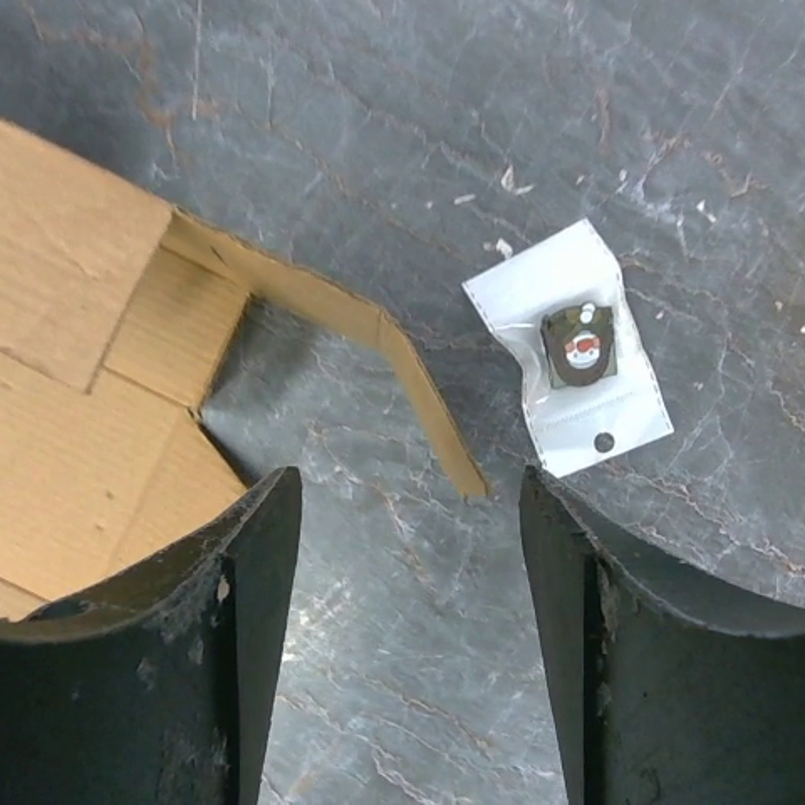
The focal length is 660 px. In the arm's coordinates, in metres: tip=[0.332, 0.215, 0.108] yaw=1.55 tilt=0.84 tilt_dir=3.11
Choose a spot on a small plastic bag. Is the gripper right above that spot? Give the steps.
Small plastic bag: at (549, 302)
Spot straight below the gripper: (405, 442)
Offset right in the picture ~ 0.051 m
Offset up in the picture ~ 0.050 m
Picture right, in the arm's axes = (cos(yaw), sin(yaw)) = (cos(1.55), sin(1.55)) = (0.021, 1.000)
Picture up, in the arm's axes = (-sin(yaw), cos(yaw)) = (-1.000, 0.021)
Move = offset right * picture right + offset up * picture up = 0.051 * (0.021, 1.000) + 0.050 * (-1.000, 0.021) = (-0.049, 0.052) m
New position = tip + move = (0.332, 0.215) + (-0.049, 0.052) = (0.283, 0.267) m
Length of the move = sqrt((-0.049)**2 + 0.052**2) = 0.071 m
Lined up (within 0.02 m)? 0.071 >= 0.02, so no
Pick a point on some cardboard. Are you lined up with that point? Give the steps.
Cardboard: at (64, 309)
Spot straight below the gripper: (405, 442)
Offset right in the picture ~ -0.080 m
Offset up in the picture ~ 0.040 m
Picture right, in the arm's axes = (cos(yaw), sin(yaw)) = (cos(1.55), sin(1.55)) = (0.021, 1.000)
Picture up, in the arm's axes = (-sin(yaw), cos(yaw)) = (-1.000, 0.021)
Move = offset right * picture right + offset up * picture up = -0.080 * (0.021, 1.000) + 0.040 * (-1.000, 0.021) = (-0.042, -0.079) m
New position = tip + move = (0.332, 0.215) + (-0.042, -0.079) = (0.290, 0.136) m
Length of the move = sqrt((-0.042)**2 + (-0.079)**2) = 0.089 m
Lined up (within 0.02 m)? 0.089 >= 0.02, so no
